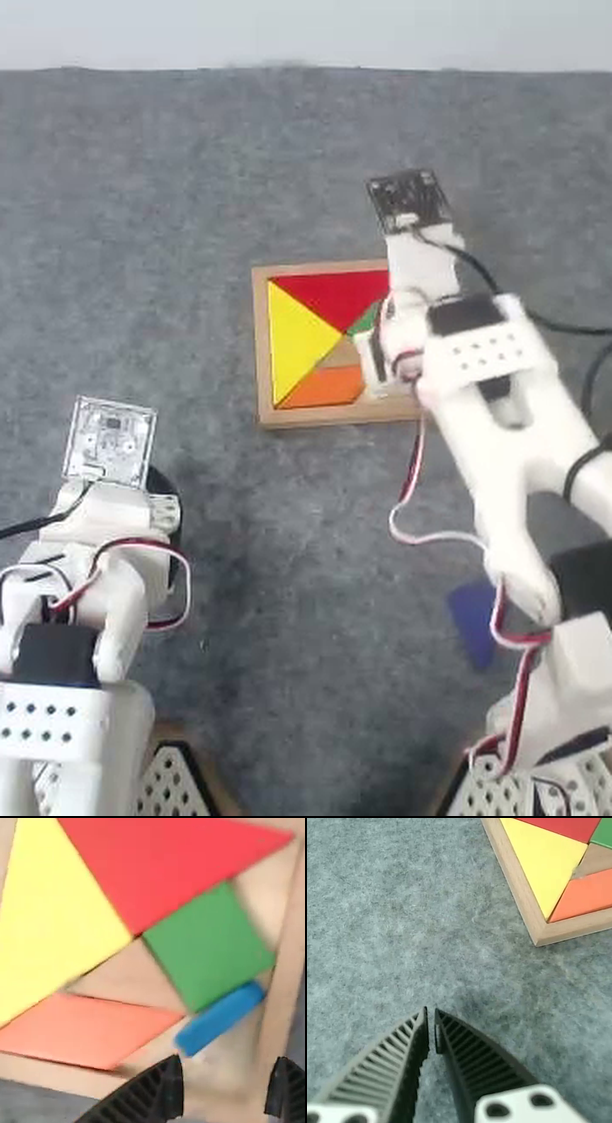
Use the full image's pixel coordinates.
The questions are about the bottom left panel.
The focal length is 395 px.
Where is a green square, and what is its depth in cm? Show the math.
Position in the image: (207, 946)
Opposite edges: (165, 975), (251, 921)
Apparent span = √((251 - 165)² + (975 - 921)²) = 102 px
Physical span ≈ 4.0 cm
Distance = focal length · physical span / apparent span = 395 · 4.0 / 102 = 15.5 cm
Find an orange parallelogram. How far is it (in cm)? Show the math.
Position in the image: (84, 1029)
Opposite edges: (76, 1065), (87, 996)
Apparent span = √((87 - 76)² + (1065 - 996)²) = 70 px
Physical span ≈ 2.9 cm
Distance = focal length · physical span / apparent span = 395 · 2.9 / 70 = 16.4 cm
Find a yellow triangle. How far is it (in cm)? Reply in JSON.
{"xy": [49, 929], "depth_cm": 15.8}
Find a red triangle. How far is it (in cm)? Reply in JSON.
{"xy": [158, 855], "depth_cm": 15.5}
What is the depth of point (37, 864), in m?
0.157
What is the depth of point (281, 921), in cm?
15.5
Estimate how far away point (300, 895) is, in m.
0.153
